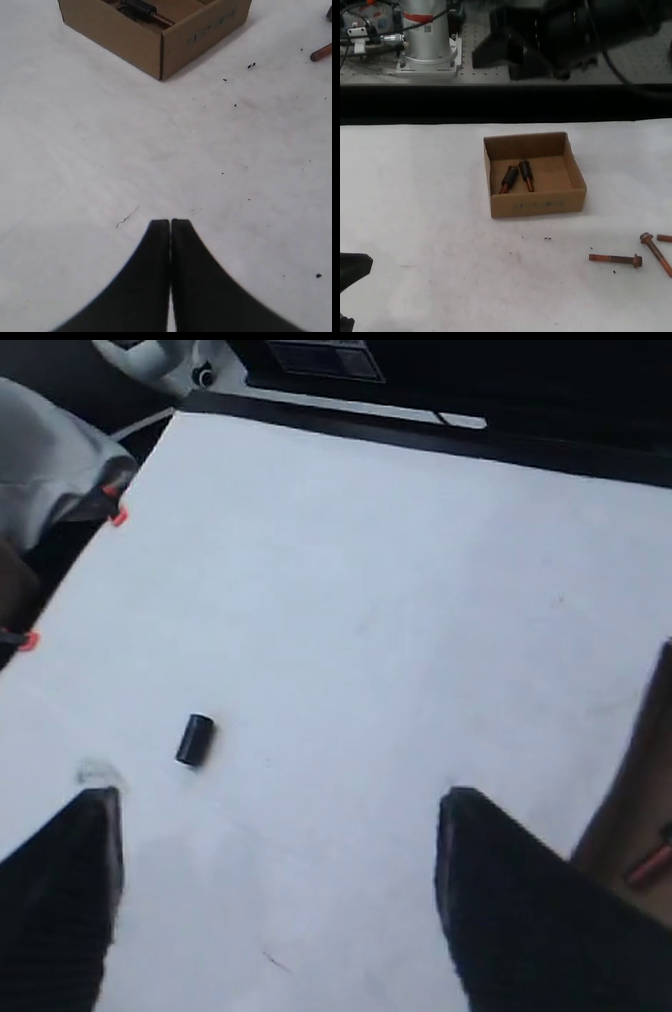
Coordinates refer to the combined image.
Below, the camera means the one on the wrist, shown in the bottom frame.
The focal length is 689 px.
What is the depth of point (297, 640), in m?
0.504
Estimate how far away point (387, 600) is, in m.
0.478
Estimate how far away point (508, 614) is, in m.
0.427
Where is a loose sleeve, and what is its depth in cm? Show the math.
Location: (195, 741)
Edge pixels: (187, 766), (205, 717)
Span in pixels = √((205 − 187)² + (766 − 717)²) = 52 px
Physical span ≈ 3.7 cm
Distance from the camera = focal length × physical span ÷ span in pixels = 689 × 3.7 ÷ 52 = 49.0 cm
